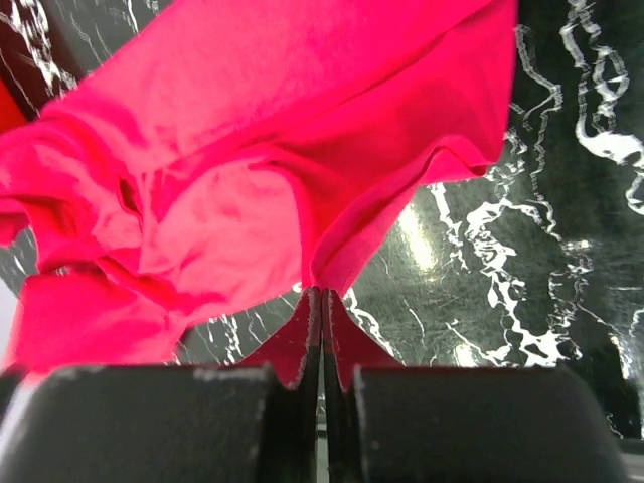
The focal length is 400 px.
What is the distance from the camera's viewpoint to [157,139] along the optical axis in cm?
34.7

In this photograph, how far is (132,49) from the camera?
1.050 feet

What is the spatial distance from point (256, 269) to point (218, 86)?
0.560ft

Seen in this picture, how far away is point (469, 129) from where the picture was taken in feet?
0.786

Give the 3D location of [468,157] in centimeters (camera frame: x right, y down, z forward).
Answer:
(8.9, -5.5, 24.6)

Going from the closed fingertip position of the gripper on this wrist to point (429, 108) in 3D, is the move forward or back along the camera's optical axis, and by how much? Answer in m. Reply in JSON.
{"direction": "forward", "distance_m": 0.095}

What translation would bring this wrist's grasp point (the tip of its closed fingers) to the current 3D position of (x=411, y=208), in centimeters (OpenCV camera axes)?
(6.4, -4.6, 13.9)

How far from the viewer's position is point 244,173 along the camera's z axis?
0.995 feet

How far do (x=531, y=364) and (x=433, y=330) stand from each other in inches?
3.09

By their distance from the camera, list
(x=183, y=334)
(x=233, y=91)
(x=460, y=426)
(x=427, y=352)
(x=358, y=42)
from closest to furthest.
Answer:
(x=460, y=426), (x=358, y=42), (x=233, y=91), (x=427, y=352), (x=183, y=334)

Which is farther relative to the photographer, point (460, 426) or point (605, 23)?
point (605, 23)

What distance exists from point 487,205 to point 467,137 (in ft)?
0.163

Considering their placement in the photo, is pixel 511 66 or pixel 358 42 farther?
pixel 358 42

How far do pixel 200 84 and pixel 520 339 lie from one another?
1.041 ft

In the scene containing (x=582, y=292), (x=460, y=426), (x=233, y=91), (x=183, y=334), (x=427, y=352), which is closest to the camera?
(x=460, y=426)

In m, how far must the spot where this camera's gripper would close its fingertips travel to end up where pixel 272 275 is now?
0.239

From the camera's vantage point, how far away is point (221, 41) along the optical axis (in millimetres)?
280

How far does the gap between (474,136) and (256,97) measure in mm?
158

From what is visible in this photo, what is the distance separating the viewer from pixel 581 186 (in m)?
0.232

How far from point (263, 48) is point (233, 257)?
0.198m

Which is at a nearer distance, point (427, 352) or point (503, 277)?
point (503, 277)

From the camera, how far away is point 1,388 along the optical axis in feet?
1.417

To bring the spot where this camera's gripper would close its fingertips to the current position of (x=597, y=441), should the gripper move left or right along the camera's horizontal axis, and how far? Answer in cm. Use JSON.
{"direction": "right", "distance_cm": 2.3}

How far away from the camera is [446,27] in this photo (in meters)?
0.214

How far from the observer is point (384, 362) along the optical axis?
80 millimetres

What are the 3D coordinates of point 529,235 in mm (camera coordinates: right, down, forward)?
(135, -7, 259)

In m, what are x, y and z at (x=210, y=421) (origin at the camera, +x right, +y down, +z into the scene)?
(-0.009, 0.014, 0.031)
